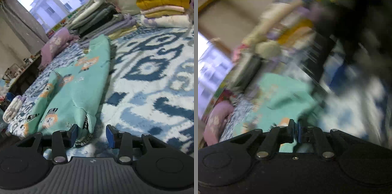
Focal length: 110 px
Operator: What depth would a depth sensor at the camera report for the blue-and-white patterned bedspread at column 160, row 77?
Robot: 0.161 m
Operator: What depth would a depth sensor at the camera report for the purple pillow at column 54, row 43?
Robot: 1.221 m
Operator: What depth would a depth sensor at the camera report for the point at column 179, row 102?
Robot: 0.117 m
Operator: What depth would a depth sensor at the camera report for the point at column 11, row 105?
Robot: 0.617 m
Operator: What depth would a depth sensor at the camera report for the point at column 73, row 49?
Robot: 0.854 m
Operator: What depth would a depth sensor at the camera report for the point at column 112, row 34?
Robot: 0.420 m
